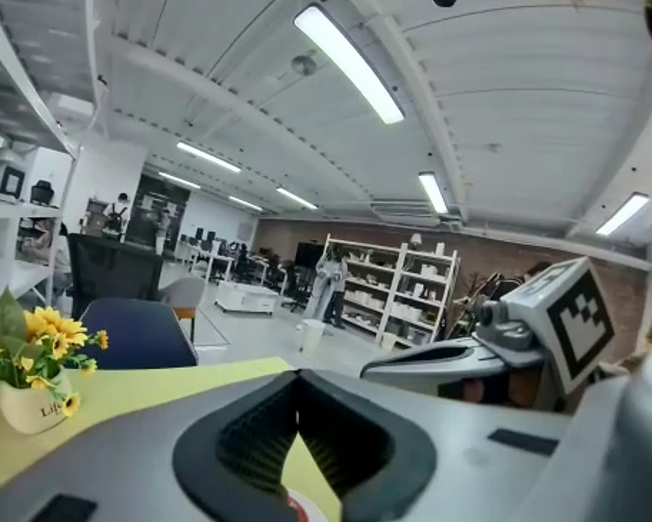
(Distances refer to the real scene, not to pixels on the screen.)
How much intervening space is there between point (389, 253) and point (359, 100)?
133.47 inches

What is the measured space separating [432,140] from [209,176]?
195.66 inches

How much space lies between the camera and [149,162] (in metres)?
4.02

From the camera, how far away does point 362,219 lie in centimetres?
545.8

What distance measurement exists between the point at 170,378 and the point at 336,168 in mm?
3976

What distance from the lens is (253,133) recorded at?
3.12 metres

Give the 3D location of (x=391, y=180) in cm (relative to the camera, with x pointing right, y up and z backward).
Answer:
(120.3, 145.0, -382.3)

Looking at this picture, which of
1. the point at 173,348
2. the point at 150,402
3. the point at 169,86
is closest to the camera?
the point at 150,402

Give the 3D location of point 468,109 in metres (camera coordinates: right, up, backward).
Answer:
(1.455, 1.485, -1.754)

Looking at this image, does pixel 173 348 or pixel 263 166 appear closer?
pixel 173 348

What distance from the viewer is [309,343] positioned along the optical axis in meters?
2.73

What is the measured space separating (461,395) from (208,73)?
318.9 centimetres

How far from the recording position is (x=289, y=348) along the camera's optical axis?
8.932 feet

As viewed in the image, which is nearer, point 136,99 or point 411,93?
point 411,93

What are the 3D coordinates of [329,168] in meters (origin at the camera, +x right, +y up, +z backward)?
(0.090, 1.635, -3.667)

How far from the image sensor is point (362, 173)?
3.87 m

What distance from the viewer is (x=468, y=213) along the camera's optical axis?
394.8 centimetres

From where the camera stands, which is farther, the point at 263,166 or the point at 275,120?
the point at 263,166

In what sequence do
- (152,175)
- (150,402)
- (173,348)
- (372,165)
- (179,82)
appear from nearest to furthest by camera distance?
(150,402) < (173,348) < (179,82) < (372,165) < (152,175)

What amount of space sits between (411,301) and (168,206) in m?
6.20

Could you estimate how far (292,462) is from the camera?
29.0 centimetres

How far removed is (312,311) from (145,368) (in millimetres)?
3322

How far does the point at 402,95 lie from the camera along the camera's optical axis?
6.083ft
